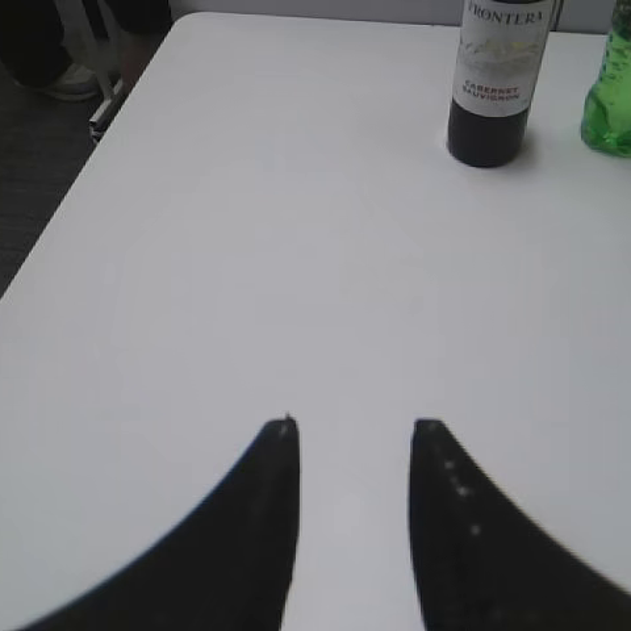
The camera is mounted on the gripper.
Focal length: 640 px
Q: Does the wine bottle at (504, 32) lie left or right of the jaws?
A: right
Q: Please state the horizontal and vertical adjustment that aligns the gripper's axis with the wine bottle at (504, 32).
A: right by 4.1 in, up by 3.4 in
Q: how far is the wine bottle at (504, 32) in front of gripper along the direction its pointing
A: 14.8 in
